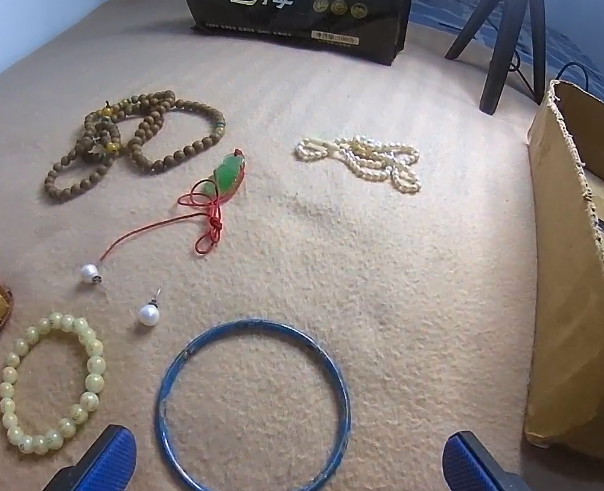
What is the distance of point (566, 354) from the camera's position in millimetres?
105

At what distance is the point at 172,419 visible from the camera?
0.12 metres

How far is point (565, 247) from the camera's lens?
0.434 ft

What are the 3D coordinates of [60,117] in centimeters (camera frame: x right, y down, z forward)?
(-19.8, -12.0, 25.4)

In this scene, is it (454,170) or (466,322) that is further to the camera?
(454,170)

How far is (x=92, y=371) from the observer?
0.397 ft

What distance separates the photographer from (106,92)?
27.7cm

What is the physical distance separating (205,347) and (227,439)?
0.121 feet

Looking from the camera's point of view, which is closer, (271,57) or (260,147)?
(260,147)

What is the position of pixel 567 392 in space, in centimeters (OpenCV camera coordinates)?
(9.3, 4.5, 9.6)

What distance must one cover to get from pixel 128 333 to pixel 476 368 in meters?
0.14

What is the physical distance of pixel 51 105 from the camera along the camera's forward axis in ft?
0.89

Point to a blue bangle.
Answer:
[253, 417]

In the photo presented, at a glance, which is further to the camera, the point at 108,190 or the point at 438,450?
the point at 108,190

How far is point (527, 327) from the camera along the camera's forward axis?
0.491 ft

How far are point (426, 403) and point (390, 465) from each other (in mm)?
28

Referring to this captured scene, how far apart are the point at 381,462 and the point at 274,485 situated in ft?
0.13

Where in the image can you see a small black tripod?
[513,16]

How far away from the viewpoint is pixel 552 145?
17.4 centimetres
